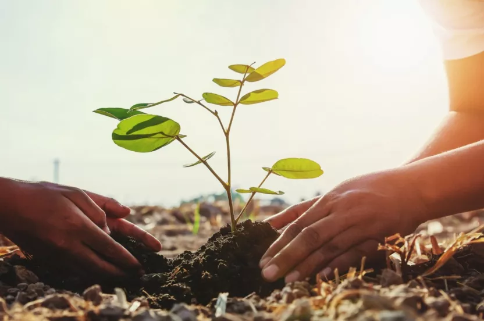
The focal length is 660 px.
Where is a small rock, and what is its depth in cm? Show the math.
Position in the image: (56, 302)
Opposite edges: (42, 302), (71, 305)
Apparent size = √((71 - 42)² + (305 - 302)²) = 29 px
Real size ≈ 2.5 cm
Depth = focal length · real size / apparent size = 660 · 2.5 / 29 = 56.9 cm
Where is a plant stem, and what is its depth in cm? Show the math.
Position in the image: (228, 155)
Opposite edges: (232, 231), (246, 68)
Apparent size = √((246 - 232)² + (231 - 68)²) = 164 px
Real size ≈ 16.6 cm
Depth = focal length · real size / apparent size = 660 · 16.6 / 164 = 66.8 cm
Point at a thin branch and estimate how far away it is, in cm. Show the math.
Position in the image: (237, 100)
Opposite edges: (226, 134), (252, 62)
Apparent size = √((252 - 226)² + (134 - 62)²) = 77 px
Real size ≈ 7.8 cm
Depth = focal length · real size / apparent size = 660 · 7.8 / 77 = 66.9 cm
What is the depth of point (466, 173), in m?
0.656
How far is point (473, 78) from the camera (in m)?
0.894
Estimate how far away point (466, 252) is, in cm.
71.7
